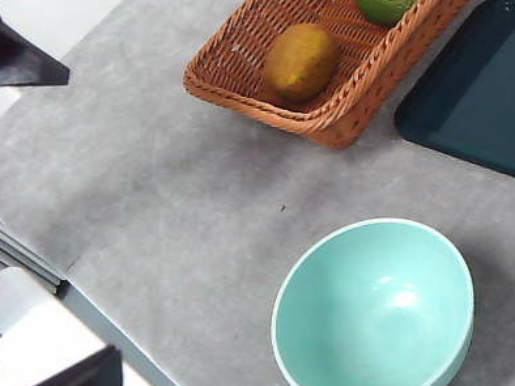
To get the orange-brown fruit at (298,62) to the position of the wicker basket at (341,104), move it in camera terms 1.4 inches right, 1.8 inches down and 2.3 inches back.
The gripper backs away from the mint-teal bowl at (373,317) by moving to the left.
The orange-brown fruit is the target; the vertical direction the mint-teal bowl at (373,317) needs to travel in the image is up.
